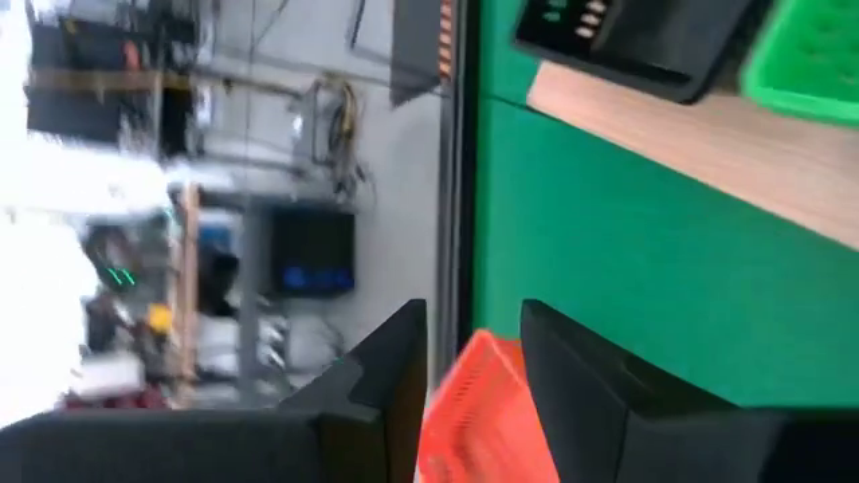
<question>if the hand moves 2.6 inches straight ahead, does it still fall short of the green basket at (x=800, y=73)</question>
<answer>no</answer>
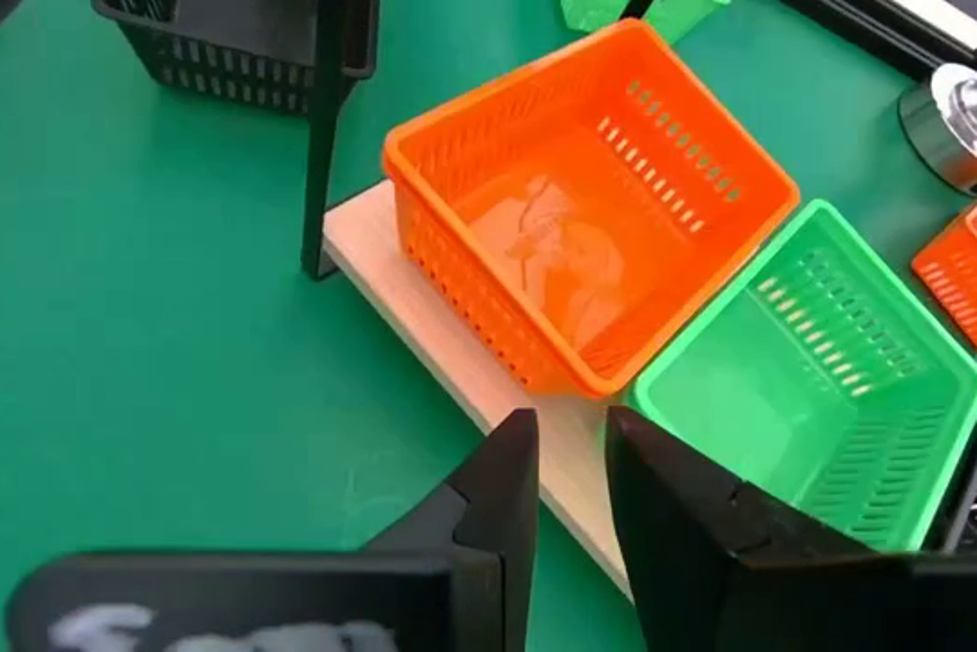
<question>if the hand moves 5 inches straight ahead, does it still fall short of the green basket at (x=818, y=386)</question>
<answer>yes</answer>
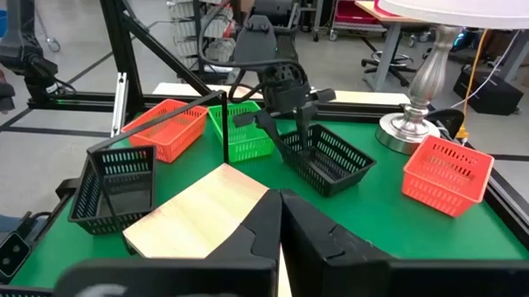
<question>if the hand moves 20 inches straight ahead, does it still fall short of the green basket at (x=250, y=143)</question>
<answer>no</answer>
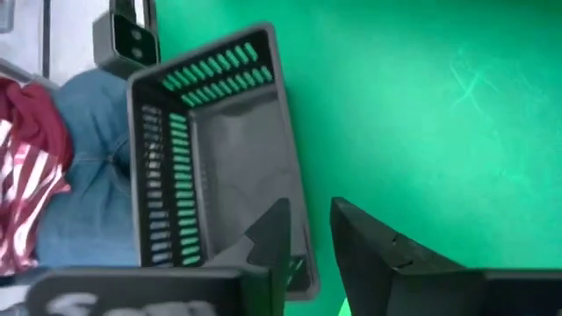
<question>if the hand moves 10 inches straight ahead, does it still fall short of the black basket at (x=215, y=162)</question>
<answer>no</answer>
